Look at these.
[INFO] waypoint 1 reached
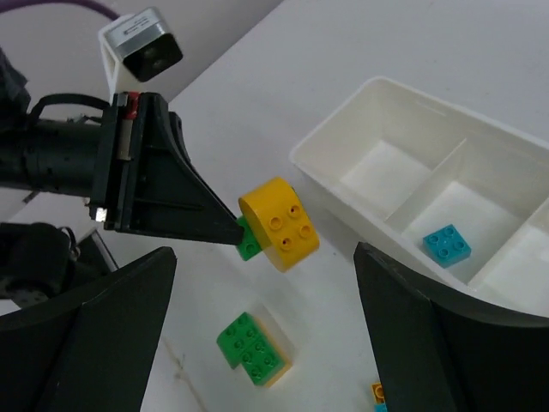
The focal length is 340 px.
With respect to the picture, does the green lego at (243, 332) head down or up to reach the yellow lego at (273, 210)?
up
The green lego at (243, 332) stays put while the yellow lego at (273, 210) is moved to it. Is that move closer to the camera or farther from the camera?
farther
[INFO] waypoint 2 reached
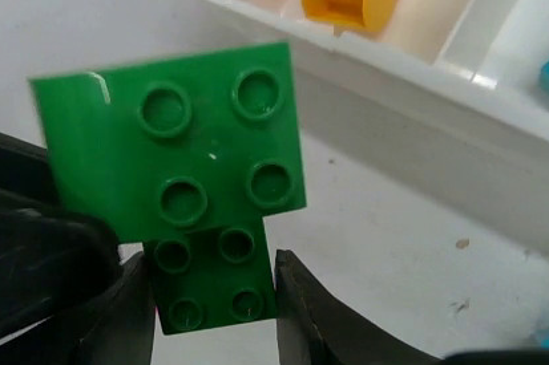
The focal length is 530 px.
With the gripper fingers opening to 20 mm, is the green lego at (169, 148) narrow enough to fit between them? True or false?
False.
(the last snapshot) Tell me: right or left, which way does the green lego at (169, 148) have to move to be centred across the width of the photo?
right
